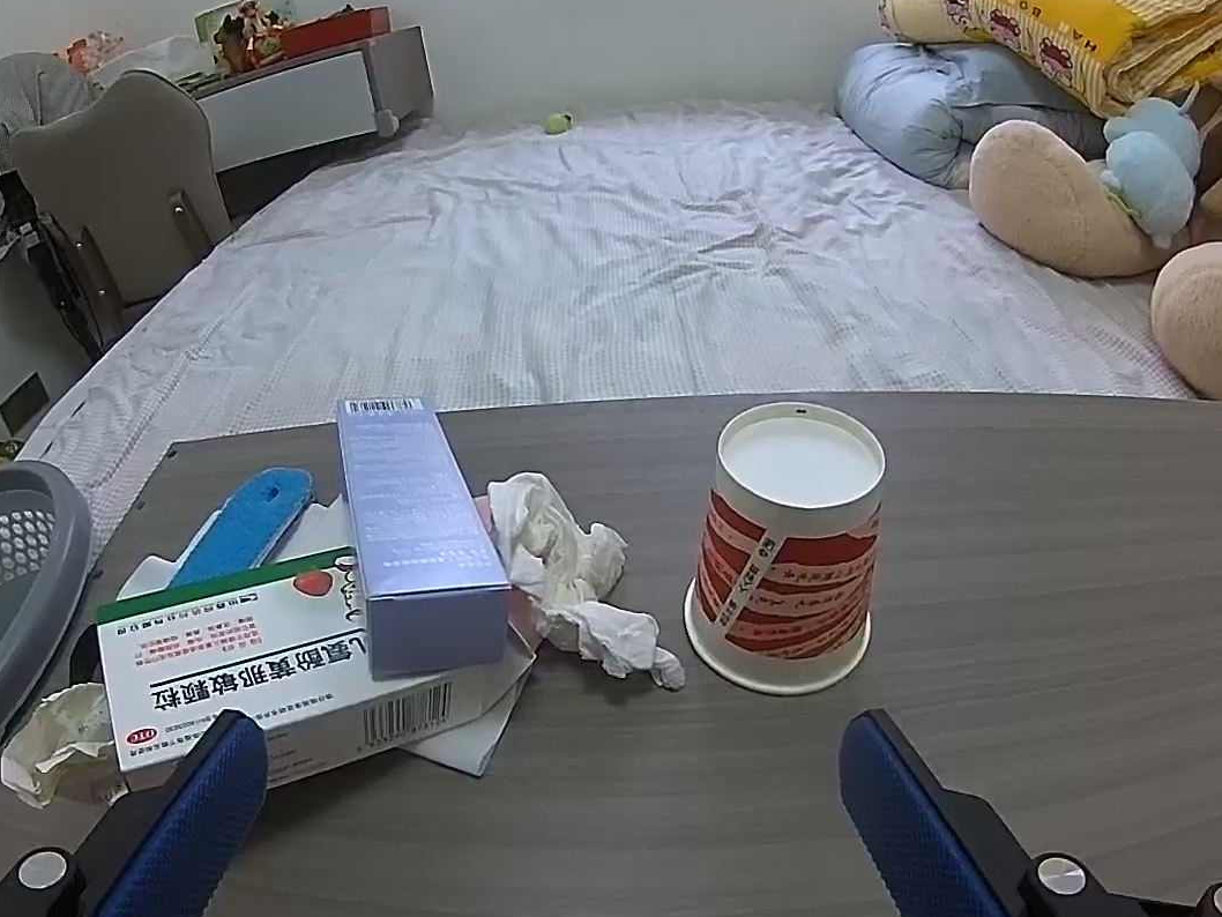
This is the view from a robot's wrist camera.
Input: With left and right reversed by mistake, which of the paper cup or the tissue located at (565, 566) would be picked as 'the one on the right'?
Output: the tissue
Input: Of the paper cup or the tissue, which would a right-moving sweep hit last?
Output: the paper cup
